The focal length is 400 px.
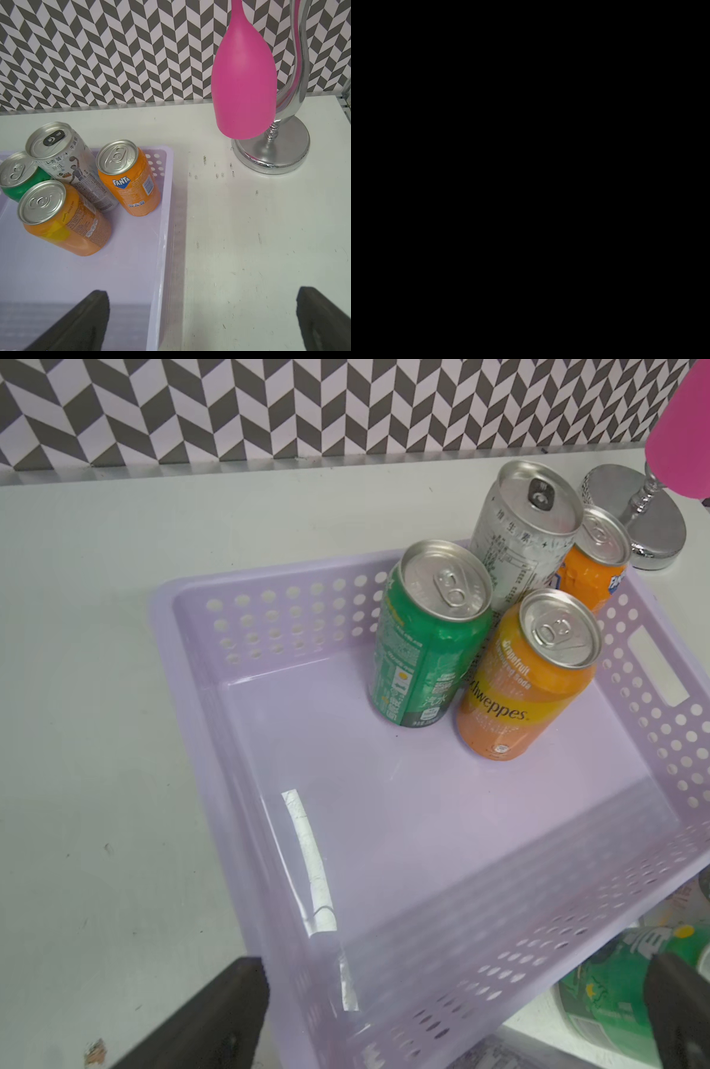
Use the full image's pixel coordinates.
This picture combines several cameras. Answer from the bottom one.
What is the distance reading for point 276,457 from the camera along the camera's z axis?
43.9cm

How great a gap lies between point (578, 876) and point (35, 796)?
0.35 metres

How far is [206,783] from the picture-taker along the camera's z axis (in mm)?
197

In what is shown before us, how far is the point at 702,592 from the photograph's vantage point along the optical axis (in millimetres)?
433

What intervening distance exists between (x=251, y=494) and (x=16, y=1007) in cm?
37.0

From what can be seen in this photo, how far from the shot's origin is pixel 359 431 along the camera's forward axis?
44.4cm

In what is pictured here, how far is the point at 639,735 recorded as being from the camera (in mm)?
317

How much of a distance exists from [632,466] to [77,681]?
2.335 ft

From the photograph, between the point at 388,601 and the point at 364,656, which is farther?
the point at 364,656

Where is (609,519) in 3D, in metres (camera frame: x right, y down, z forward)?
(0.190, -0.136, 0.271)

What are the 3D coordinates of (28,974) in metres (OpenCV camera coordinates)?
(-0.161, 0.125, 0.234)

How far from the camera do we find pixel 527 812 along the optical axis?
288 mm

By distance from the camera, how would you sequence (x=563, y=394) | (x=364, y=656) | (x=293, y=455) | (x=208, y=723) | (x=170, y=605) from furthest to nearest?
(x=563, y=394) > (x=293, y=455) > (x=364, y=656) > (x=170, y=605) > (x=208, y=723)

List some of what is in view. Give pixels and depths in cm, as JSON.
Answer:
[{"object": "outer green can", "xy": [609, 985], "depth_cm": 18.4}, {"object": "basket", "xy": [450, 849], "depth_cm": 27.1}]

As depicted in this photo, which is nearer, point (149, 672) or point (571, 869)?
point (571, 869)

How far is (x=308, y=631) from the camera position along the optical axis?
304 millimetres

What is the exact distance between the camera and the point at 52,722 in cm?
29.5

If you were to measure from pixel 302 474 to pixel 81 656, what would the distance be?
0.807ft
